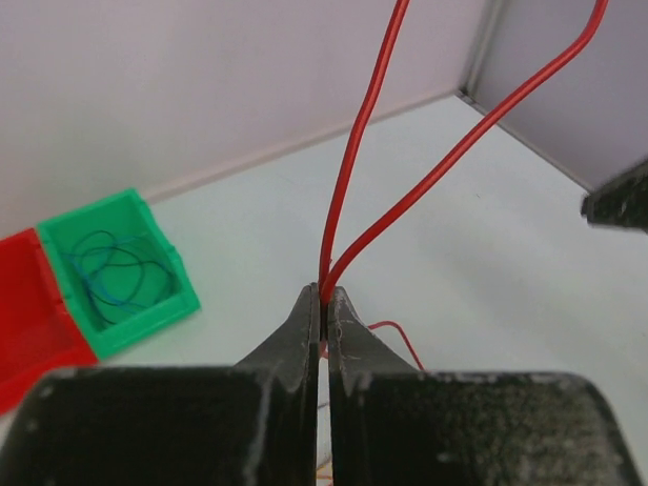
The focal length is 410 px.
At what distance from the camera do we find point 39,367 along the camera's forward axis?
0.415 m

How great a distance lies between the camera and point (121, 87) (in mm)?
511

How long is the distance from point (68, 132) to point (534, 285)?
2.099ft

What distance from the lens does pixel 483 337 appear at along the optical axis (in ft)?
1.655

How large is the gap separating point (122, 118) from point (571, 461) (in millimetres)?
608

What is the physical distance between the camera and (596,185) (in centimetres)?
73.2

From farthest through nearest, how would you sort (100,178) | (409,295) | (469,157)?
(469,157)
(100,178)
(409,295)

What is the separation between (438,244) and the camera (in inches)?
23.35

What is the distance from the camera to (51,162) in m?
0.530

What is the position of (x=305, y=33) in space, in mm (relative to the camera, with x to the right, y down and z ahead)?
(-27, -304, 595)

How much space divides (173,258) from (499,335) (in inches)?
15.94

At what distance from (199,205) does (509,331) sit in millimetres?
469

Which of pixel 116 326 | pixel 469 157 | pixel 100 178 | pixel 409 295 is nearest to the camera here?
pixel 116 326

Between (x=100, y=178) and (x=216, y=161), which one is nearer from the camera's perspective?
(x=100, y=178)

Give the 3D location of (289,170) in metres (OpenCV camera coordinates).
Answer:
(-0.056, -0.119, 0.680)

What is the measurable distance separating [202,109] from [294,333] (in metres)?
0.562

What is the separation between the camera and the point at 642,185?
158 millimetres

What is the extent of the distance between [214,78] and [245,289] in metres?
0.294

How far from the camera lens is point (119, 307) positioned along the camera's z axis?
50.8cm

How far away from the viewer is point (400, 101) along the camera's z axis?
807 mm

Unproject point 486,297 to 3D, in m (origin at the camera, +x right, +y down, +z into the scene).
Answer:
(0.216, 0.072, 0.541)

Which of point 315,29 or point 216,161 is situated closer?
point 315,29

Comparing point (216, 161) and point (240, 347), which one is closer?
point (240, 347)
